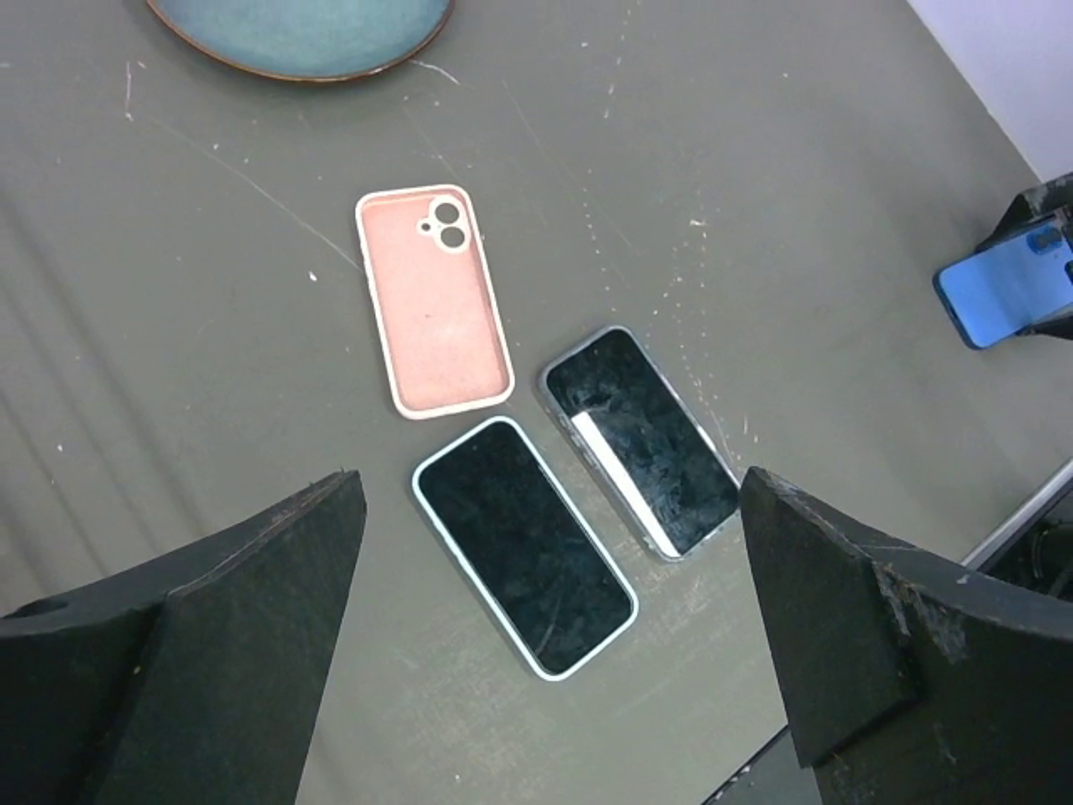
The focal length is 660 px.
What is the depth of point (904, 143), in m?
0.551
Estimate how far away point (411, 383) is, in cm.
40.9
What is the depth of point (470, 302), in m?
0.430
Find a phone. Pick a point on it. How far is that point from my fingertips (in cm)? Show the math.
Where the fingertips would meet: pixel (549, 488), depth: about 14.9 cm
Phone: pixel (523, 544), depth: about 39.3 cm
Ahead = object depth - fingertip depth = 39.3 - 14.9 = 24.4 cm
Right of the fingertips: about -1.4 cm
Down from the fingertips: about 6.5 cm
Distance = sqrt(ahead^2 + right^2 + down^2) = sqrt(24.4^2 + (-1.4)^2 + 6.5^2) = 25.3 cm
